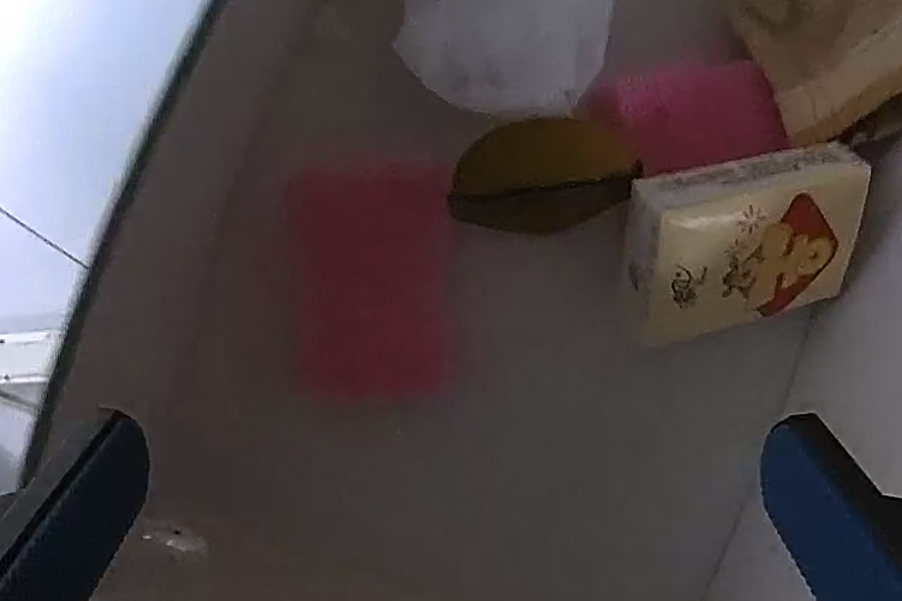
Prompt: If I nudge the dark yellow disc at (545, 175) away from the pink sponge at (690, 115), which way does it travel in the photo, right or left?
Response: left

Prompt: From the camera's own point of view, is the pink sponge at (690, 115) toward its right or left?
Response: right

